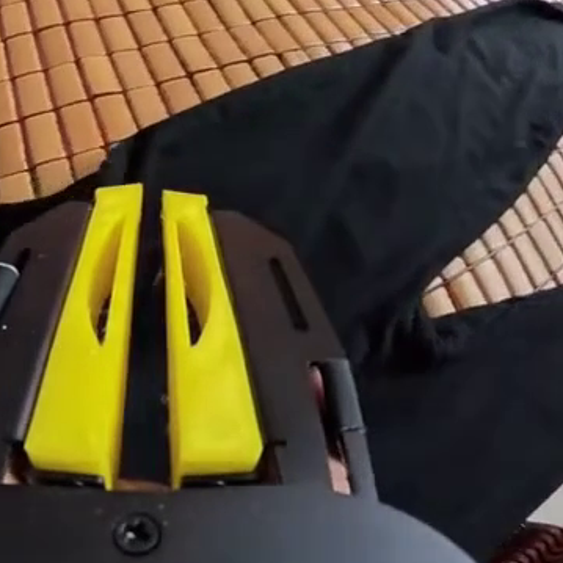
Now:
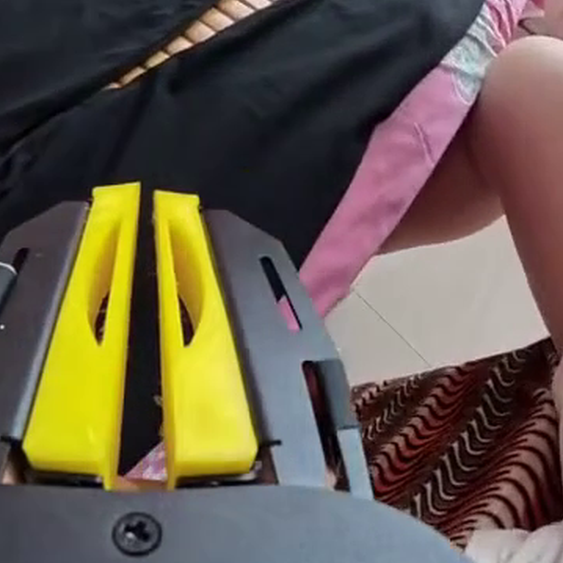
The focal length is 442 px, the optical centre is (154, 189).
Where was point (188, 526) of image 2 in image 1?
on the gripper
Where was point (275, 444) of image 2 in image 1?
on the gripper
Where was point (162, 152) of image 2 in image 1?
[508, 326]
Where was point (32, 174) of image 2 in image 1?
[415, 325]
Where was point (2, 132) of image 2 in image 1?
[388, 262]
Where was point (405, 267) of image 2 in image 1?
hidden
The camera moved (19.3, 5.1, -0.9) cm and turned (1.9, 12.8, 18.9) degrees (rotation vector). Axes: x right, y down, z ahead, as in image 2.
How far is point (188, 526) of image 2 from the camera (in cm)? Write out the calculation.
Same point in image 1: it moves with the camera, so can't triangulate
Depth by eye ~ 4.6 cm
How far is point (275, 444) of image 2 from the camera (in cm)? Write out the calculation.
Same point in image 1: it moves with the camera, so can't triangulate
Depth by eye ~ 6.2 cm
